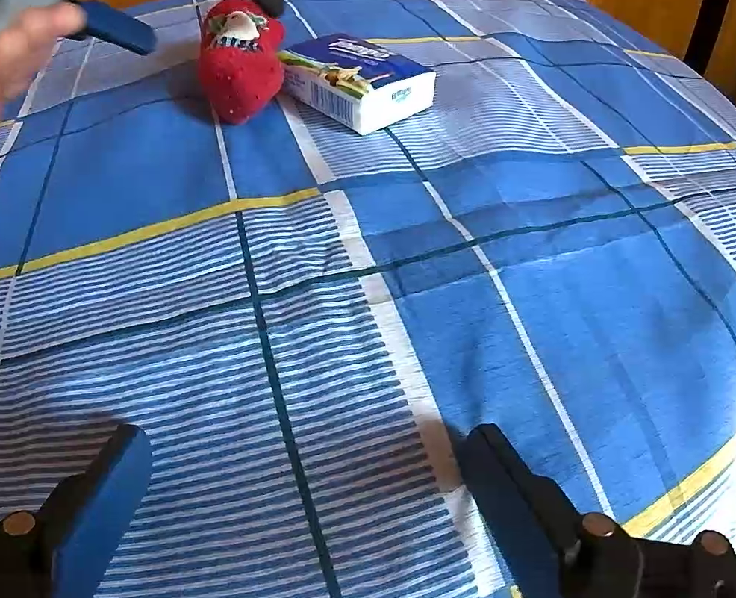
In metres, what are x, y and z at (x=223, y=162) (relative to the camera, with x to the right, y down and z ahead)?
(-0.063, -0.061, 0.191)

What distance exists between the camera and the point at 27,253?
15.1cm

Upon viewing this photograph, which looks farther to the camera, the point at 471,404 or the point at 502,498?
the point at 471,404

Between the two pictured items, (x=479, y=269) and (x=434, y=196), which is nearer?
(x=479, y=269)

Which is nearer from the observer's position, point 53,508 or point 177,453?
point 53,508

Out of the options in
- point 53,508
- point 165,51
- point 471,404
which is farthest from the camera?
point 165,51

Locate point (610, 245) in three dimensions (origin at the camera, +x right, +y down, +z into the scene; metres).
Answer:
(0.101, -0.022, 0.171)

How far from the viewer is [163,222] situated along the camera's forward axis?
6.47 inches

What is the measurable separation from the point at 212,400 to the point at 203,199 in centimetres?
9.0

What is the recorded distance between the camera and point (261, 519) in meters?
0.101

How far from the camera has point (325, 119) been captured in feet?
0.711

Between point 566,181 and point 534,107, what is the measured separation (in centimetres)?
7.3

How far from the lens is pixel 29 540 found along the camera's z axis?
55mm

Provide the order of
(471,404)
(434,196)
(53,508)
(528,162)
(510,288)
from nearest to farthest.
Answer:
(53,508), (471,404), (510,288), (434,196), (528,162)

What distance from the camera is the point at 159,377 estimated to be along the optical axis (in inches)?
4.83

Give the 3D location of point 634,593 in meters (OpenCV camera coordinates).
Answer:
(0.047, 0.048, 0.056)

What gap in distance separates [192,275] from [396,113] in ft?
0.421

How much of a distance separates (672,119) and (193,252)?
1.099 feet

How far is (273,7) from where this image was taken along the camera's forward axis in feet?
0.584

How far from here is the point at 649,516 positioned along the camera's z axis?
106 millimetres

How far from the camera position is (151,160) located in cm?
19.2

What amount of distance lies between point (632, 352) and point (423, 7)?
0.342 m

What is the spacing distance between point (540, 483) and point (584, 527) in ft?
0.053
